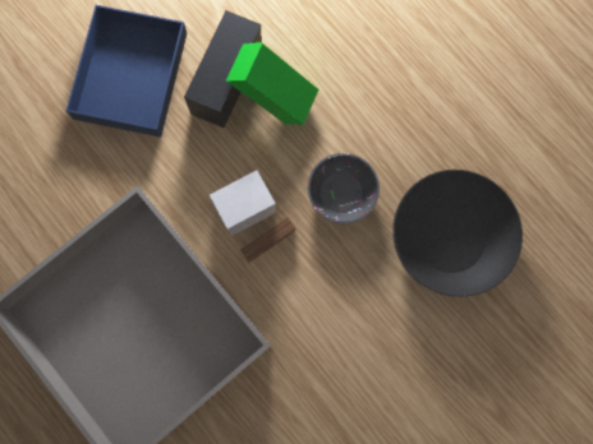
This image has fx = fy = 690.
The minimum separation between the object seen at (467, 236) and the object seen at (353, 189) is 0.025 m.
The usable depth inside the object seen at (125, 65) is 0.032 m.
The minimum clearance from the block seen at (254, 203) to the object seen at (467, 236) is 0.144 m.
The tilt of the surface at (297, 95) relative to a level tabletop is 43°.
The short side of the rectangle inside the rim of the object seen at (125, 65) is 0.113 m.
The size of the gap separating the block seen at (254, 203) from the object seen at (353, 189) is 0.043 m.
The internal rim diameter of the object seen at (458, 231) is 0.152 m.
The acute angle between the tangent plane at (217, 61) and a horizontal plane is 0°.
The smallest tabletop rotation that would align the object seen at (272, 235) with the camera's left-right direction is 35°.
